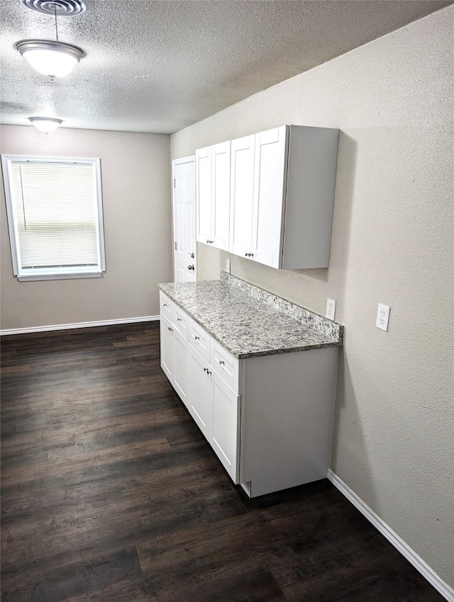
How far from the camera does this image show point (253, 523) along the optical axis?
7.66 ft

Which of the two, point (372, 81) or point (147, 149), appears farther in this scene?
point (147, 149)

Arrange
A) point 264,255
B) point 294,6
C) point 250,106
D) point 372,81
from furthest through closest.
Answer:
point 250,106, point 264,255, point 372,81, point 294,6

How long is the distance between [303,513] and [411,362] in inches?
42.4

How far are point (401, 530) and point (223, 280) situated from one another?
2530 mm

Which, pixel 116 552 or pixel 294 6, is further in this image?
pixel 116 552

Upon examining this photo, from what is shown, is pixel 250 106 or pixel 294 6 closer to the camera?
pixel 294 6

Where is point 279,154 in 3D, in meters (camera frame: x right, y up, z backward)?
(0.29, 0.80, -2.37)

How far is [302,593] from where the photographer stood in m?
1.93

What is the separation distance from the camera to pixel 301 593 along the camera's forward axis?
193cm

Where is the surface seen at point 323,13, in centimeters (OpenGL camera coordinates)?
(38, 114, -173)

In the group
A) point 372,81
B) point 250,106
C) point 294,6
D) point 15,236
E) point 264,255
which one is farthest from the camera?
point 15,236

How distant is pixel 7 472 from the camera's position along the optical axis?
8.95ft

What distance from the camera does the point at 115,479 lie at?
268 cm

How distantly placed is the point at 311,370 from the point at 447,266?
983 millimetres

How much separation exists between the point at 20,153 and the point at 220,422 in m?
4.09

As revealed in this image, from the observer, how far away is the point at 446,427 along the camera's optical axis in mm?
1835

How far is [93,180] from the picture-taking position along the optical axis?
5363 mm

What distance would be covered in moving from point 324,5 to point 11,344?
4.66 meters

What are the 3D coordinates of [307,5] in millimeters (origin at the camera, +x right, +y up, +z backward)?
(307, 1127, -1655)

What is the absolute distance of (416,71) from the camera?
1840mm

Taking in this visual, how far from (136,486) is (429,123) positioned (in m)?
2.45

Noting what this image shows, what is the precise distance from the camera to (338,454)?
2605mm
